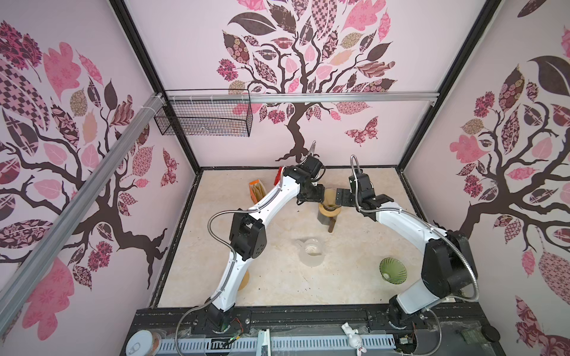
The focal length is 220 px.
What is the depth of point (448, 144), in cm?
91.4
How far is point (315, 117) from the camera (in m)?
1.050
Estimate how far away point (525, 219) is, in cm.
62.4
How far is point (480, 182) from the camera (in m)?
0.770
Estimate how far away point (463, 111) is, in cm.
79.4
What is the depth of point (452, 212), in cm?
82.7
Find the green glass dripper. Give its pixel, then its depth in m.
(392, 270), 0.844 m
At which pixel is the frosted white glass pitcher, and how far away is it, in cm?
(311, 253), 91.6 cm
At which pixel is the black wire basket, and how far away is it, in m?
(229, 109), 0.954 m
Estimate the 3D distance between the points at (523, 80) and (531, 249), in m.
0.490
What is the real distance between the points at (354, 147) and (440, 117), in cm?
40.1
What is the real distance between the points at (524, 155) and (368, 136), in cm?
61.5
